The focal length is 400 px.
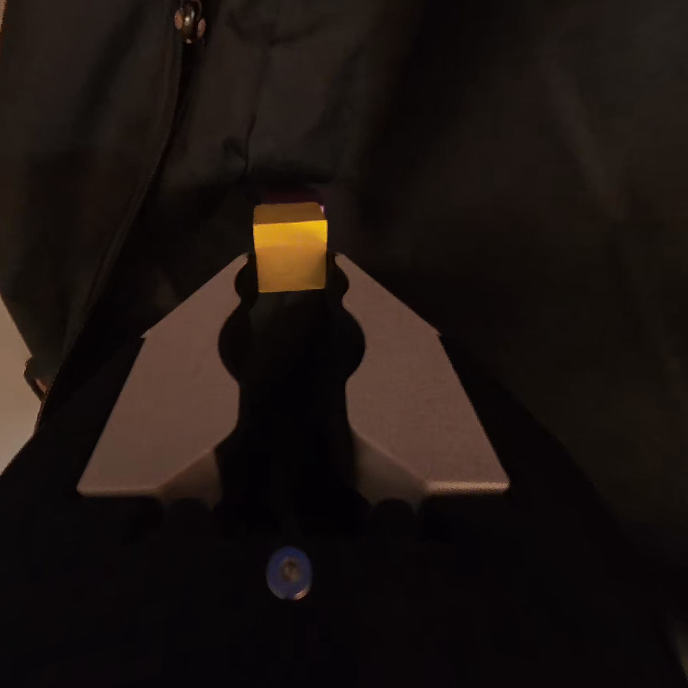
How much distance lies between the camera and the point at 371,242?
16.5cm

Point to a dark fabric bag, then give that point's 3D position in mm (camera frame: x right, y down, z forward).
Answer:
(489, 83), at (39, -72, 105)

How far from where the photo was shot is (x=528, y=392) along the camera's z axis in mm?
146

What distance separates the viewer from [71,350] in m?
0.131

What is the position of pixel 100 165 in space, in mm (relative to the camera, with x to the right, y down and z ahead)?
(-91, -67, 131)

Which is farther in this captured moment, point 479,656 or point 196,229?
point 196,229

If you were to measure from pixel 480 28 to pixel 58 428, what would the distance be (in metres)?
0.135

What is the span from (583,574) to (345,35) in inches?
5.59

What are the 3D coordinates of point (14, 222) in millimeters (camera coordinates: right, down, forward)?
(-122, -46, 128)

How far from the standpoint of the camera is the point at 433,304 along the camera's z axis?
160 mm

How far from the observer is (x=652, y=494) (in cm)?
12.9

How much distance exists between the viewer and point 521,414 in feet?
0.269

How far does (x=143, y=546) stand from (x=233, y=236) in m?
0.134

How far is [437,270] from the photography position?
0.506 feet

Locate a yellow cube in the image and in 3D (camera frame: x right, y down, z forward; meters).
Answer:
(289, 246), at (-0.018, -0.034, 0.128)

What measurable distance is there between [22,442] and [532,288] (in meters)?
0.294

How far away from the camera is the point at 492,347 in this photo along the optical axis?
151 mm
